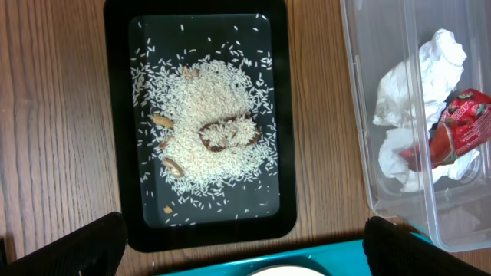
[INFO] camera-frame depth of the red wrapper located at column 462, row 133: 301 millimetres
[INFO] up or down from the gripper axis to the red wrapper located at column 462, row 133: down
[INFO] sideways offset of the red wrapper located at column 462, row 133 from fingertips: 265 millimetres right
